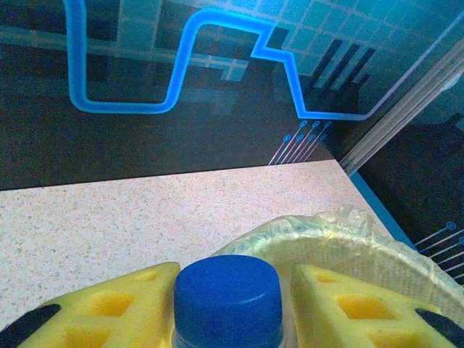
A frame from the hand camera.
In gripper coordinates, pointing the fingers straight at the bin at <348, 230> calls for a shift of 7.3 centimetres right and 4.3 centimetres down.
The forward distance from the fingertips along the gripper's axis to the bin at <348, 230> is 7.9 centimetres.
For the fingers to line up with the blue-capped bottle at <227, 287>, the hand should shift 0.2 centimetres left.
